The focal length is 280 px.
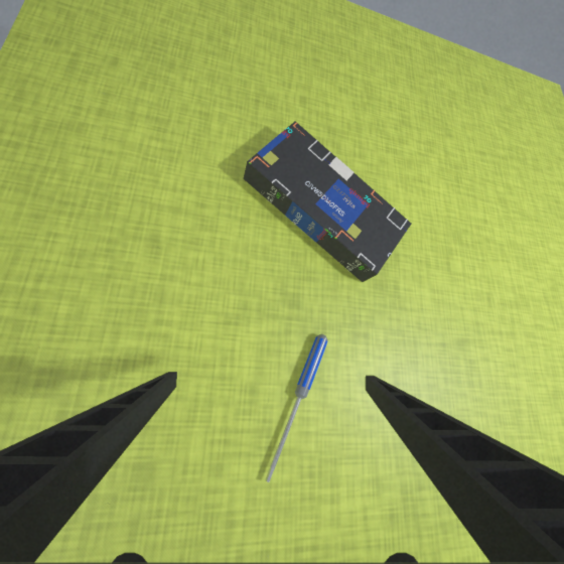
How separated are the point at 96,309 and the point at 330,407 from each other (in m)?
0.23

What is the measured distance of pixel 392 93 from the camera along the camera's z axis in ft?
1.40

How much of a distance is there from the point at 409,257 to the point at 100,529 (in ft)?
1.26

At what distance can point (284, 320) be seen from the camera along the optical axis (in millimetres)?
285

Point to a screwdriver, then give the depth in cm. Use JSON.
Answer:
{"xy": [301, 391], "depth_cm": 25.8}

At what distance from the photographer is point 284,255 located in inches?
12.01

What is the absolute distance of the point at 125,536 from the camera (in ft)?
0.68

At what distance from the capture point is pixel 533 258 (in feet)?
1.34

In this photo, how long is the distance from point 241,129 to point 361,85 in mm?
210

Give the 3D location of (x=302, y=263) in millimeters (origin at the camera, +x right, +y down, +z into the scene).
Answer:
(22, -20, 308)

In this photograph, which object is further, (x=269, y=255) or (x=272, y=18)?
(x=272, y=18)

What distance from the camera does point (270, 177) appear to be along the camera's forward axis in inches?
11.44

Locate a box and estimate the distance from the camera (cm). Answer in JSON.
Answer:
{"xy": [326, 200], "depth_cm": 30.1}

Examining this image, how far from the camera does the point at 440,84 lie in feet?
1.53

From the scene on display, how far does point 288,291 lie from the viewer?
295mm

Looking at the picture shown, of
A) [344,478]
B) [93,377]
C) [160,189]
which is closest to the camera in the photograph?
[93,377]

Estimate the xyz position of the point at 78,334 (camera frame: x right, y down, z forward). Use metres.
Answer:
(-0.169, 0.044, 0.235)

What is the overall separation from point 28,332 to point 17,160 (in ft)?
0.53

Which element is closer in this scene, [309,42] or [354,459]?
[354,459]
